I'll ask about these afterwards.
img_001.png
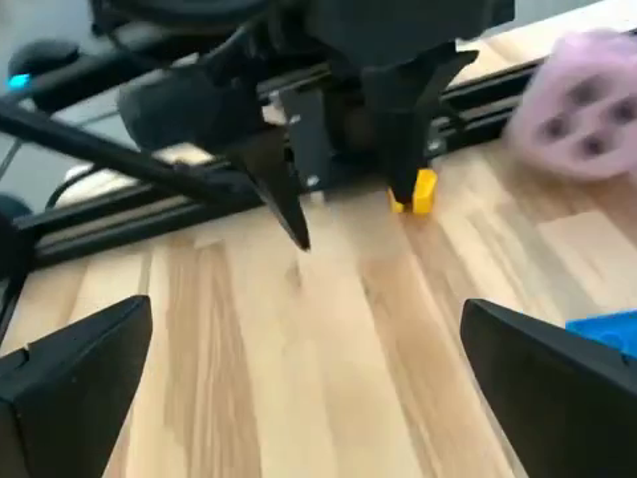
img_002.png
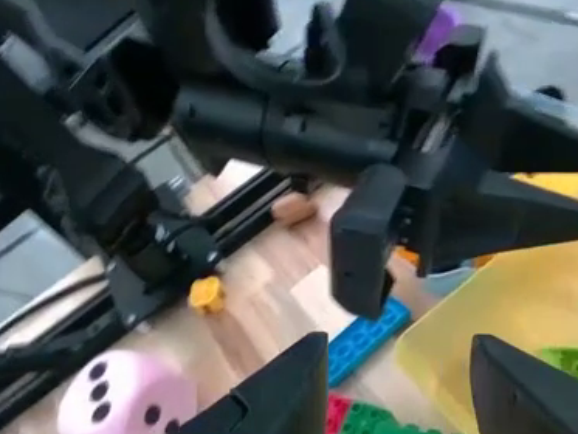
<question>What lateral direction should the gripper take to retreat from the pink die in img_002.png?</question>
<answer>right</answer>
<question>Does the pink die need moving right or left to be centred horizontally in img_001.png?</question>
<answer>left</answer>
